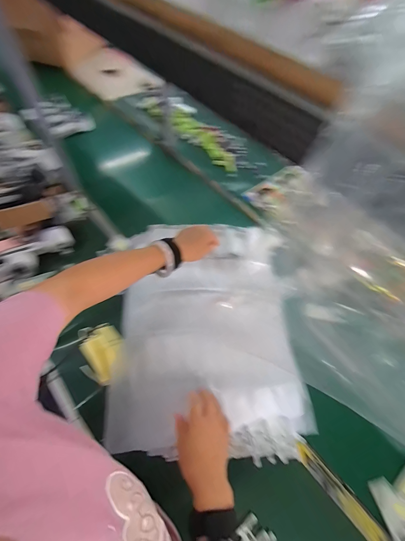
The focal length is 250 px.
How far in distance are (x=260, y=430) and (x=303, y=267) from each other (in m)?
0.514

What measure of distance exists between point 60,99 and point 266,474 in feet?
5.477

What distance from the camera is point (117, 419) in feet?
1.550

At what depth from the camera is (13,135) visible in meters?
1.080

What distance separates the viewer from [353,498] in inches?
19.87

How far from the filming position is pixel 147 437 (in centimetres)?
45.6

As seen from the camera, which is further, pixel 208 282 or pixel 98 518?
pixel 208 282

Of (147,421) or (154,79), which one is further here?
(154,79)

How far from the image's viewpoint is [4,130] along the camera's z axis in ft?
3.564

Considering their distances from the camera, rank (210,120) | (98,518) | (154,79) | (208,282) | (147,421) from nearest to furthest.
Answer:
(98,518)
(147,421)
(208,282)
(210,120)
(154,79)

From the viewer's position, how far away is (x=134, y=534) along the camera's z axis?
22.8 cm

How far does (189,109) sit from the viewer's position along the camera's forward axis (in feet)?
3.971

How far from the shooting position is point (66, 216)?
2.583ft

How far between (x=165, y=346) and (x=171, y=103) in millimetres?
1180

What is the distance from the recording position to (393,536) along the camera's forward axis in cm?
47.9

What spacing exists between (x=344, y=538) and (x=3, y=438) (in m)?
0.690

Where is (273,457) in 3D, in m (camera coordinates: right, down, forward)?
(0.143, 0.377, 0.497)

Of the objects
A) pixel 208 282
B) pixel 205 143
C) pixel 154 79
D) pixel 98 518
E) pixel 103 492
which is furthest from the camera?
pixel 154 79

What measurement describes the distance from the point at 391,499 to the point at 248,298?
0.488 m

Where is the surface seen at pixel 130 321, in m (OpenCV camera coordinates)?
(-0.162, 0.116, 0.556)

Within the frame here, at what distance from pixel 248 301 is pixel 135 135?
1.446 metres

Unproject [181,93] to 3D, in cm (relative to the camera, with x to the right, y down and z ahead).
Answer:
(-10.8, -90.7, 127.5)

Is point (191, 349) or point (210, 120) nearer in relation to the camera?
point (191, 349)
